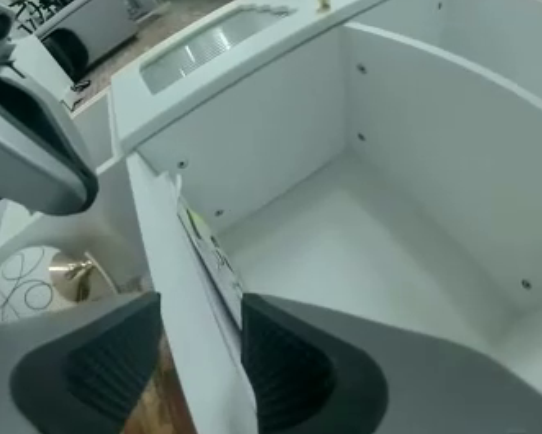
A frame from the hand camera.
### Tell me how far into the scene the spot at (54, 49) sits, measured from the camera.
126.5 centimetres.

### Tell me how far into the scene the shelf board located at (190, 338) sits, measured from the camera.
13.0 centimetres.

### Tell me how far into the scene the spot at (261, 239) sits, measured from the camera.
42.4 centimetres.

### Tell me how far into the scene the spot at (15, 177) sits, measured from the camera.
6.6 centimetres.

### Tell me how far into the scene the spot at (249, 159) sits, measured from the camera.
34.7 centimetres.

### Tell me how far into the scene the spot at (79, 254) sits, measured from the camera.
29.6 centimetres.

